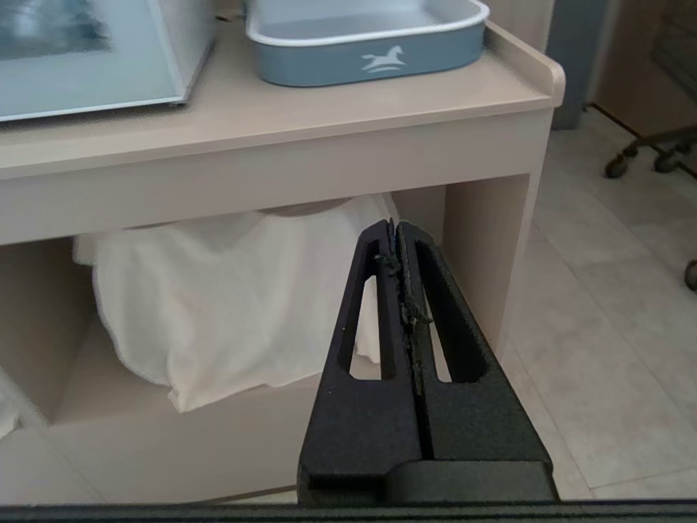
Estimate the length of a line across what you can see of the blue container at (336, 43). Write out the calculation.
Real span ≈ 31.1 cm
Edges: (255, 43), (483, 43)
Span in pixels = 483 - 255 = 228 px
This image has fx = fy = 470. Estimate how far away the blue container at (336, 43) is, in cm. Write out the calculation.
Depth = focal length * real span / span in pixels = 470 * 31.1 / 228 = 64.1 cm
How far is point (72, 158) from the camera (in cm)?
52.1
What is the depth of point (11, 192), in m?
0.538
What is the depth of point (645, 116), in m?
2.122
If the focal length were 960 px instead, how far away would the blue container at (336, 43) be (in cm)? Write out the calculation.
Depth = focal length * real span / span in pixels = 960 * 31.1 / 228 = 130.9 cm
